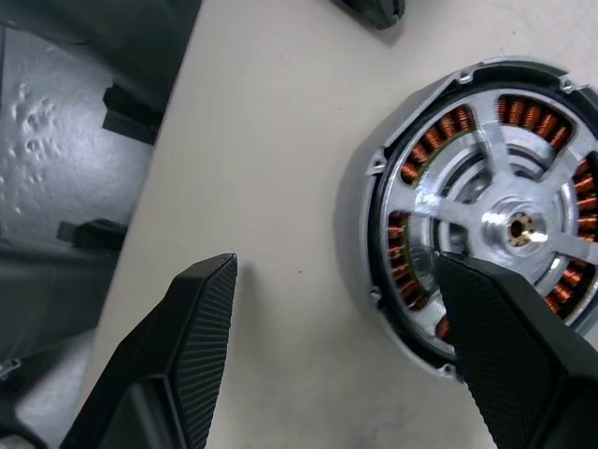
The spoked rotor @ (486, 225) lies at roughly 10.3 cm from the camera.
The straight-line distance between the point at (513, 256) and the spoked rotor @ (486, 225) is 1.3 cm.
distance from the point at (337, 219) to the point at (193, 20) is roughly 7.4 cm
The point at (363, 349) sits 12.2 cm from the camera.
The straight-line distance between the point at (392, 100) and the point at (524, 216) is 5.3 cm.
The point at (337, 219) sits 11.8 cm from the camera.
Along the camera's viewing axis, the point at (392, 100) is 12.0 cm out.
